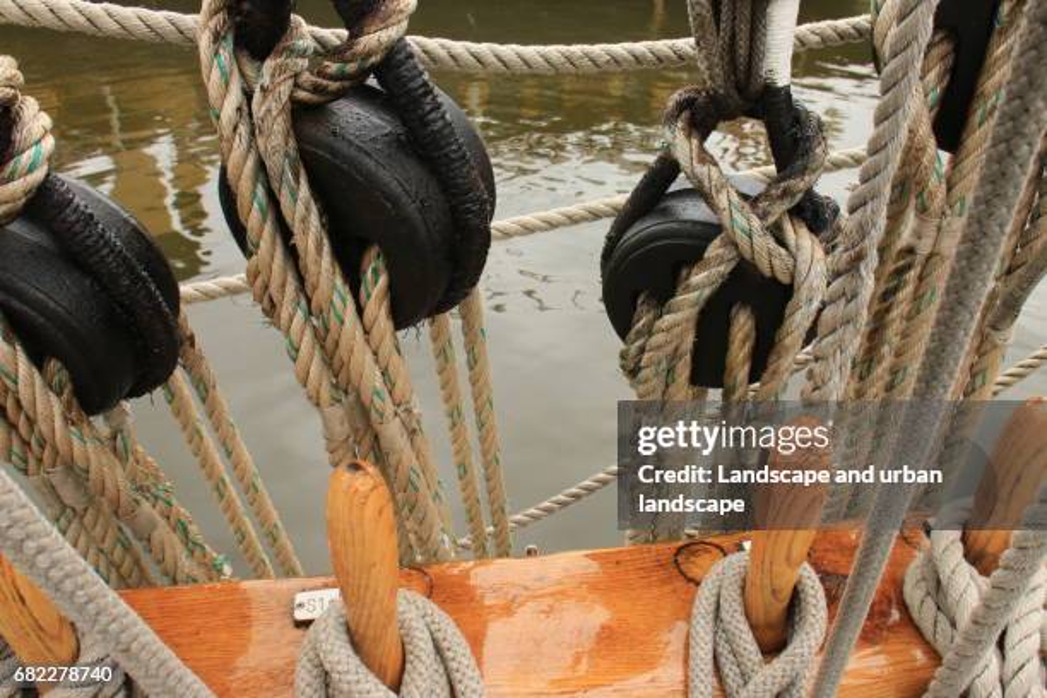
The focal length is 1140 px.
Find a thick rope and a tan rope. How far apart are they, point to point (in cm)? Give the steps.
Thick rope: at (236, 450), depth ≈ 108.1 cm
Tan rope: at (486, 416), depth ≈ 116.0 cm
Gap in the image plane ≈ 23.6 cm
Depth gap = 116.0 − 108.1 = 7.9 cm
Straight-line distance = √(gap in the image plane² + depth gap²) = √(23.6² + 7.9²) = 24.9 cm
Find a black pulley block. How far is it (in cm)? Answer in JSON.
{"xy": [380, 194], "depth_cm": 74.0}
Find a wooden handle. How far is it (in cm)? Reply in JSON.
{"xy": [782, 541], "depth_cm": 72.5}
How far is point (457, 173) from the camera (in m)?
0.761
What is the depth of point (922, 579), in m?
0.810
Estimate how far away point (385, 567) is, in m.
0.674
